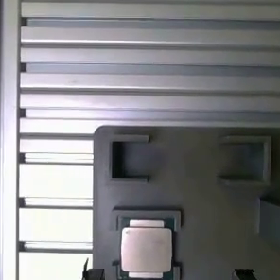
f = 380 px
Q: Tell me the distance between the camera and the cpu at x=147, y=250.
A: 30.5 cm.
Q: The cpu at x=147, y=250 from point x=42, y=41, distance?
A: 20.2 cm.
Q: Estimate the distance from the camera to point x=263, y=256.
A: 31.9 cm.
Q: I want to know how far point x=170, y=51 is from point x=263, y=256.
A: 19.6 cm.
